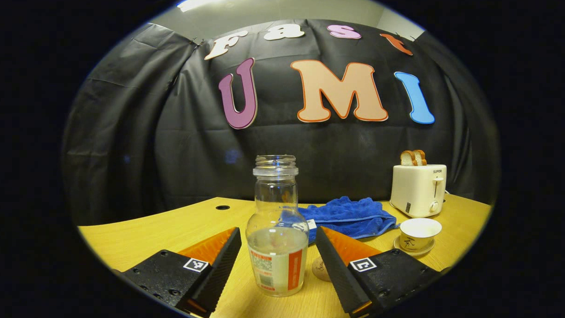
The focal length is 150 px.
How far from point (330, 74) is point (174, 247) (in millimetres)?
802

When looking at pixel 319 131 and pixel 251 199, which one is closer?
pixel 319 131

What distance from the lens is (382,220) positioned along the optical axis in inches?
10.81

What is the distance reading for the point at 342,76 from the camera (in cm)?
47.6

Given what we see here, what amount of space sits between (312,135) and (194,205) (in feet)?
1.983

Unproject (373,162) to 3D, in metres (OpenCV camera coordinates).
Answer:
(0.347, 0.011, 0.489)

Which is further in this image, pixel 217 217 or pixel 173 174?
pixel 173 174

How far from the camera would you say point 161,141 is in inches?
24.29

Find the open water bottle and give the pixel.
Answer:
[278,230]

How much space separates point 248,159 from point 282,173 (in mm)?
525

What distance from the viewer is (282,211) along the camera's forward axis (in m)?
0.117

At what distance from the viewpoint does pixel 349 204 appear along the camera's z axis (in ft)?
1.223

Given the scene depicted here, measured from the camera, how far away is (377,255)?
0.066 meters

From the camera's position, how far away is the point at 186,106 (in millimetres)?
644

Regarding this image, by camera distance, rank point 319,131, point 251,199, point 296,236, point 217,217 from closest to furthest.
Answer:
1. point 296,236
2. point 217,217
3. point 319,131
4. point 251,199

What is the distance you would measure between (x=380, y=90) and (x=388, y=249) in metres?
0.618

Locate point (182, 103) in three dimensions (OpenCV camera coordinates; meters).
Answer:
(-0.557, -0.360, 0.643)

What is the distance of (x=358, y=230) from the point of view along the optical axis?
0.260 m
